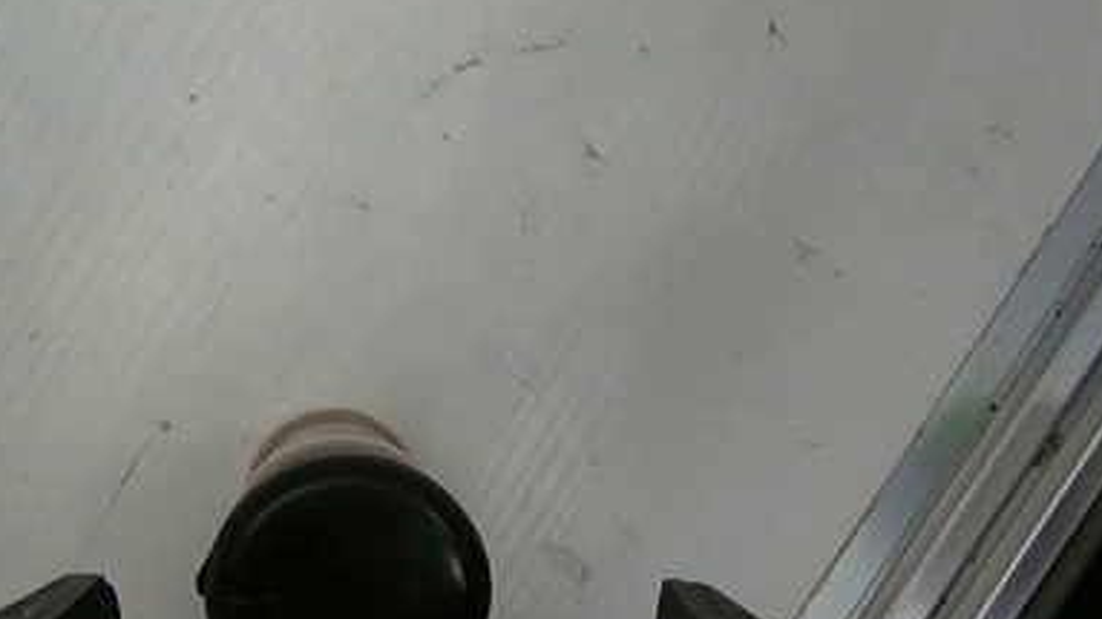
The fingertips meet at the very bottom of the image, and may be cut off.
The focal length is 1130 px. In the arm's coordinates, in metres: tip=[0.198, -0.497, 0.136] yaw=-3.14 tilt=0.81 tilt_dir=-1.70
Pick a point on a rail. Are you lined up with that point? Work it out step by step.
Rail: pixel (1019, 439)
Spot straight below the gripper: (375, 592)
Error right in the image ≈ 0.171 m
Error up in the image ≈ 0.016 m
Image right, in the arm's axes = (cos(yaw), sin(yaw)) = (cos(-3.14), sin(-3.14)) = (-1.000, -0.002)
Image up, in the arm's axes = (-sin(yaw), cos(yaw)) = (0.002, -1.000)
Move = error right × image right + error up × image up = 0.171 × (-1.000, -0.002) + 0.016 × (0.002, -1.000) = (-0.171, -0.016) m
Target = tip + move = (0.198, -0.497) + (-0.171, -0.016) = (0.027, -0.513) m
Length of the move = √((-0.171)² + (-0.016)²) = 0.172 m
Lined up (within 0.02 m)? 0.172 ≥ 0.02, so no
